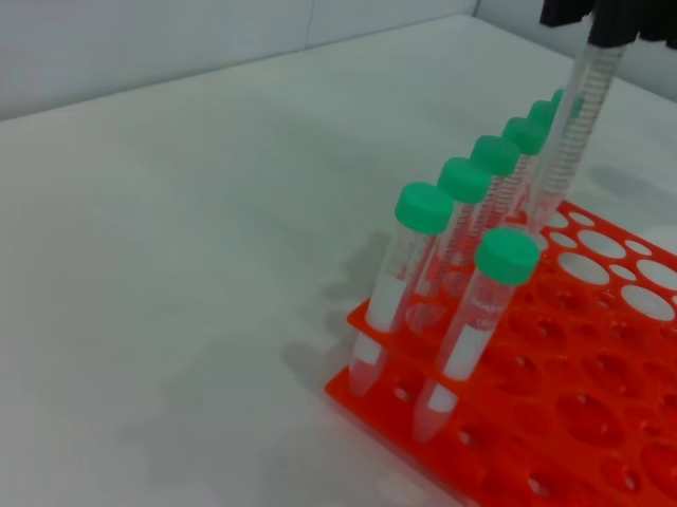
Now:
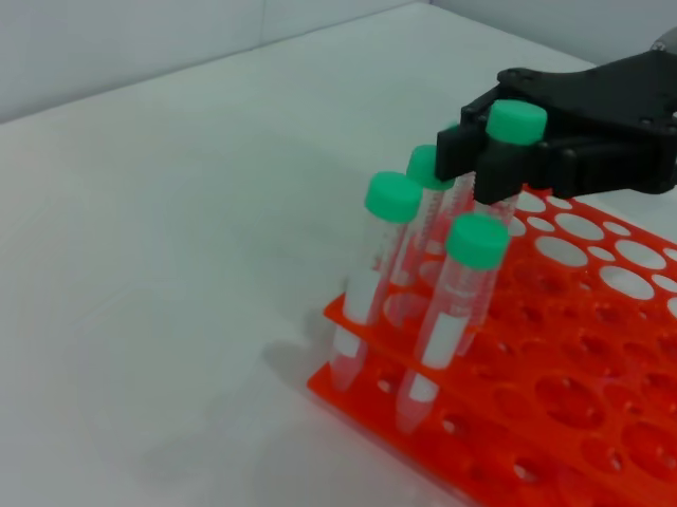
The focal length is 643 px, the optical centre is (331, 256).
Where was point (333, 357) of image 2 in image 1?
[353, 363]
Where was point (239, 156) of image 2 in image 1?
[271, 157]
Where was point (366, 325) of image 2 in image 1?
[388, 333]
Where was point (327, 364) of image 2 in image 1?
[346, 370]
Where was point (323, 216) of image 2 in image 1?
[350, 220]
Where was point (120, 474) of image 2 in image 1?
[140, 462]
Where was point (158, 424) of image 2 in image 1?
[179, 415]
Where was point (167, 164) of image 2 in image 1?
[201, 161]
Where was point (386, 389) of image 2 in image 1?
[403, 396]
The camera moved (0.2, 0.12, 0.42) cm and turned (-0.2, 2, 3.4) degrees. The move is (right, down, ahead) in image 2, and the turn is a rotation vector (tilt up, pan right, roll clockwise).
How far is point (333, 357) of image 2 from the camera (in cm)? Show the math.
In image 1: (353, 363)
Lens distortion: small
Without the rotation = (353, 363) rotated by (0.2, -2, -3.4) degrees = (337, 360)
Disparity in x = 337 − 333 = 4 px, too small to triangulate
Depth ≈ 28.5 cm
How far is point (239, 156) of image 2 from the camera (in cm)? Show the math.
In image 1: (271, 157)
Lens distortion: small
Without the rotation = (271, 157) rotated by (0.2, -2, -3.4) degrees = (242, 159)
Disparity in x = 242 − 239 = 3 px, too small to triangulate
Depth ≈ 46.8 cm
